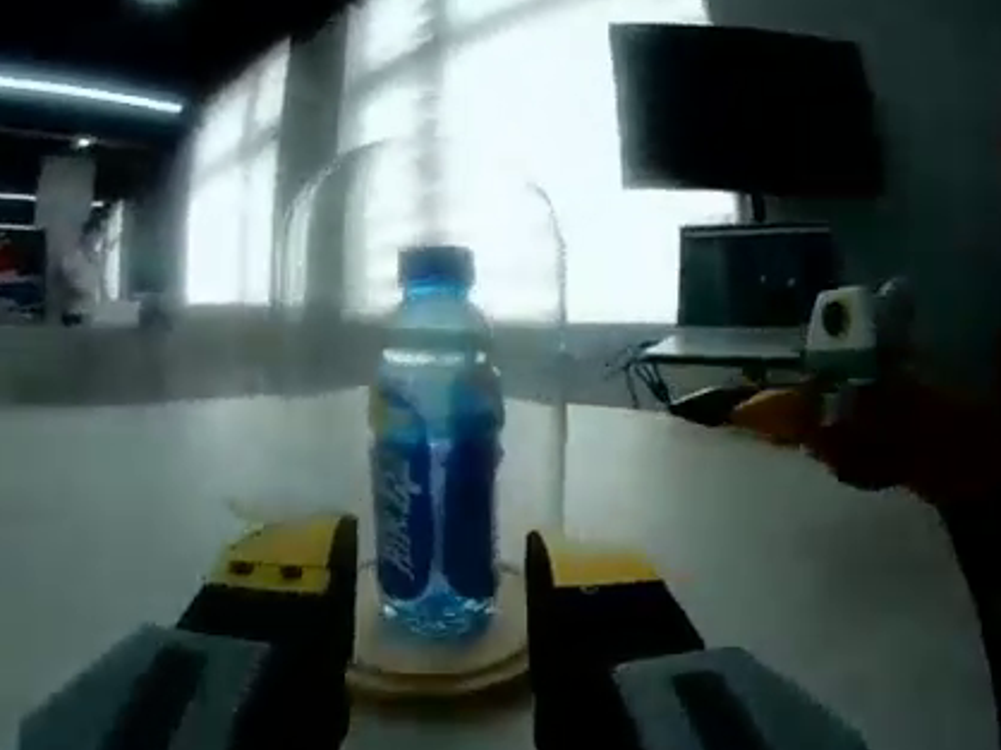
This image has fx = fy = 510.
1. how wide the blue Mizone bottle is? I need it in metres. Answer in a sentence.
It's about 0.063 m across.
